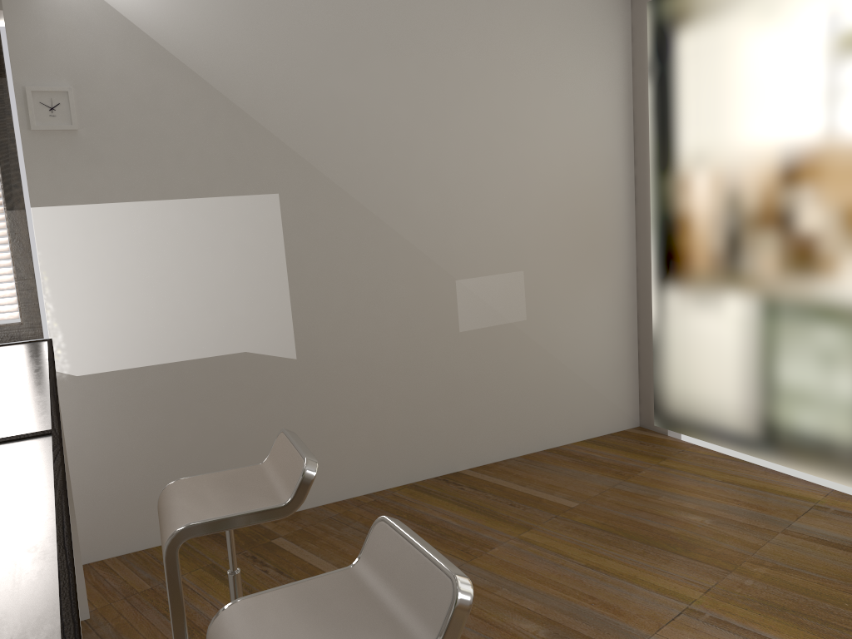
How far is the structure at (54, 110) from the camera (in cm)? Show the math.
Opposite edges: (28, 108), (75, 108)
Real span ≈ 20.3 cm
Apparent span = 75 - 28 = 47 px
Focal length ≈ 740 px
Depth = focal length × real span / apparent span = 740 × 20.3 / 47 = 319.6 cm
